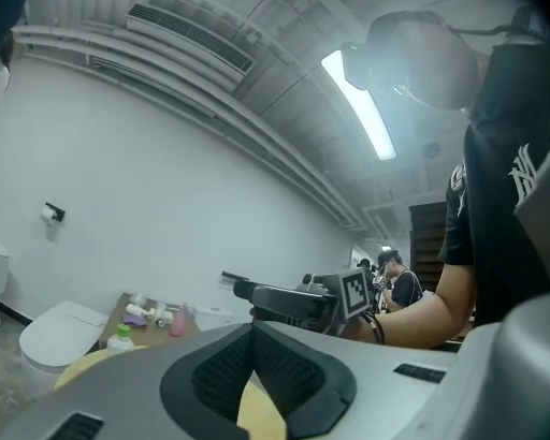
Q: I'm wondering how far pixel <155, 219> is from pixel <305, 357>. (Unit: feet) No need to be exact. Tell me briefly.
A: Best guess: 5 ft.
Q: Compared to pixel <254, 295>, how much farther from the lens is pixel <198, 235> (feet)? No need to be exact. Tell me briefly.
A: Around 4 ft deeper.
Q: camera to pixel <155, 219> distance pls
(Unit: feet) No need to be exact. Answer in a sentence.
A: I'd say 4 ft.
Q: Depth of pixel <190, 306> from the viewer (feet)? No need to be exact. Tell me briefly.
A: 4 ft or so.
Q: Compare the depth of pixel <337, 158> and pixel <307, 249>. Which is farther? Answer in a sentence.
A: Pixel <307, 249> sits farther back.
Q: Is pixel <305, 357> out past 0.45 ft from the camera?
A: Nope
